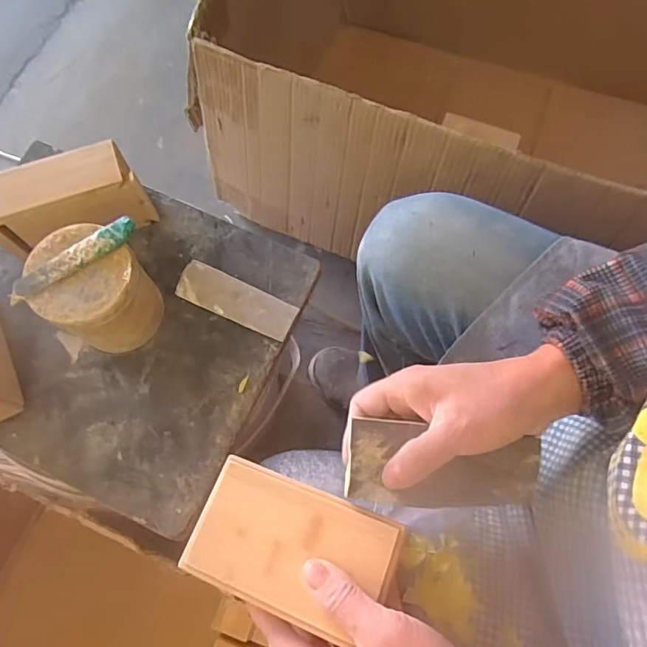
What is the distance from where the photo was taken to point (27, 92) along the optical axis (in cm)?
98.6

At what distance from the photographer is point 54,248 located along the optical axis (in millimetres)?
403

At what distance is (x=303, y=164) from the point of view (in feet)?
2.164

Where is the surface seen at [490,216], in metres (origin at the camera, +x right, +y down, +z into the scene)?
(0.142, -0.092, 0.440)

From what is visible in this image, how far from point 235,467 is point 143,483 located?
0.138 metres

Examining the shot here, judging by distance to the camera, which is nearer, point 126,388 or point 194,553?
point 194,553

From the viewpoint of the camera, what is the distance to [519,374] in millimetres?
309

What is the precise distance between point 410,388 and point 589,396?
10.5 centimetres

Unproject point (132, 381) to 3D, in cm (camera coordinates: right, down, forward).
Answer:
(-17.0, 5.2, 46.0)

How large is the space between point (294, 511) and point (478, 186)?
41.9 centimetres

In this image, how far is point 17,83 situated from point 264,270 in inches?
33.45

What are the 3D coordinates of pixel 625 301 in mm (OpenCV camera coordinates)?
(175, -13, 298)

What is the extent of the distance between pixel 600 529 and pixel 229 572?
8.74 inches

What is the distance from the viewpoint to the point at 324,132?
1.990 feet

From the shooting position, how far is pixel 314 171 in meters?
0.660

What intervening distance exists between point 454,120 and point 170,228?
20.16 inches

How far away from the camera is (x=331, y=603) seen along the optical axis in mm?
284

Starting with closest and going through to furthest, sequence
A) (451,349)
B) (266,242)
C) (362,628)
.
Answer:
(362,628), (451,349), (266,242)

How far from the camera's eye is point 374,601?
0.951ft

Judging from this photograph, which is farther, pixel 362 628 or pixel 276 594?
pixel 276 594

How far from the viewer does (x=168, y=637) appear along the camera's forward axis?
2.139 feet

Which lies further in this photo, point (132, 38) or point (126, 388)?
point (132, 38)

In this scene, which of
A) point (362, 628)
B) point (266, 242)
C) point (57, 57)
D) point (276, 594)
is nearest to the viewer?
point (362, 628)
